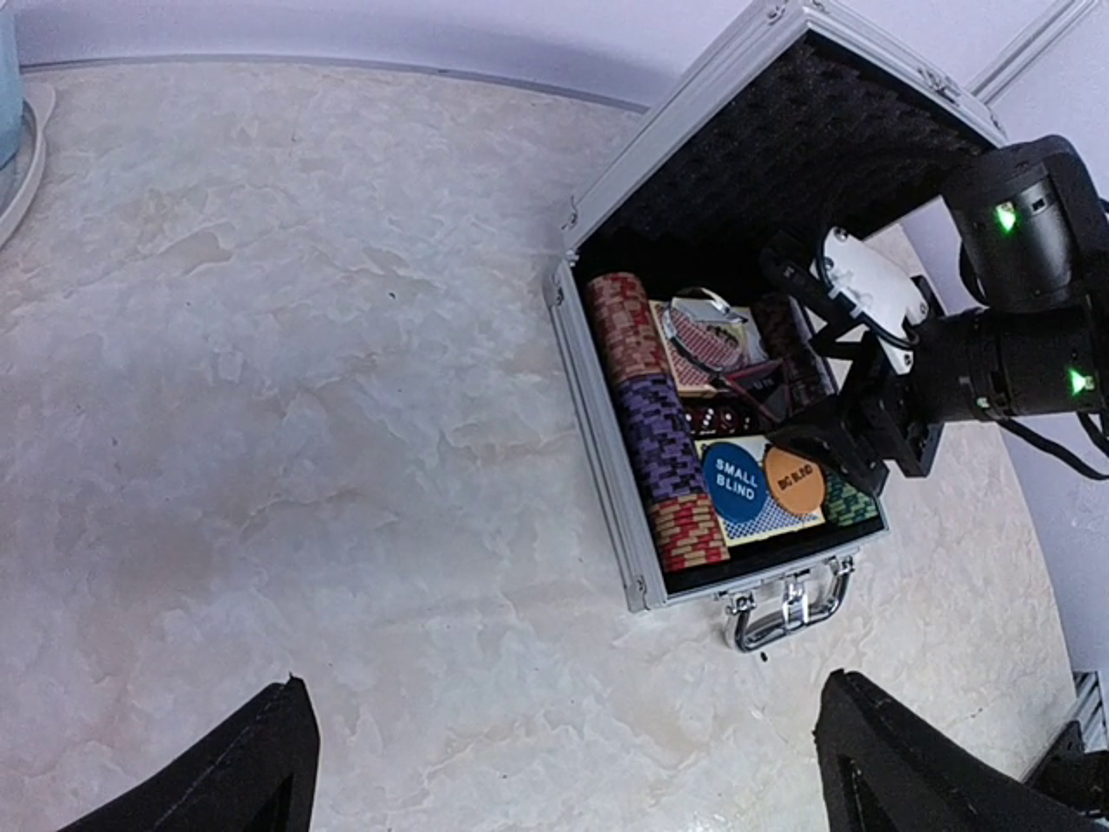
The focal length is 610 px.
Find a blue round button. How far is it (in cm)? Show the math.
Position in the image: (733, 475)
Opposite edges: (716, 443), (753, 518)
Span in the image = sqrt((753 - 716)^2 + (518 - 443)^2) = 84 px
Actual span: about 4.9 cm
Distance from the camera = focal length * actual span / span in the image = 610 * 4.9 / 84 = 35.6 cm
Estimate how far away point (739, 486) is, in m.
0.341
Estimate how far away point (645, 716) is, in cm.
29.0
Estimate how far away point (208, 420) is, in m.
0.264
